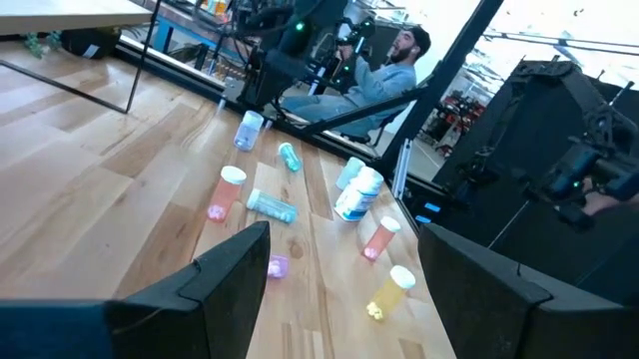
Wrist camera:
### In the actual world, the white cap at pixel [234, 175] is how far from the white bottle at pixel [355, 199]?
0.220 m.

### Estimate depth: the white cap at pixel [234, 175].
0.345 m.

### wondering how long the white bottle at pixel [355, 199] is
0.092 m.

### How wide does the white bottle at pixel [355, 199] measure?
0.050 m.

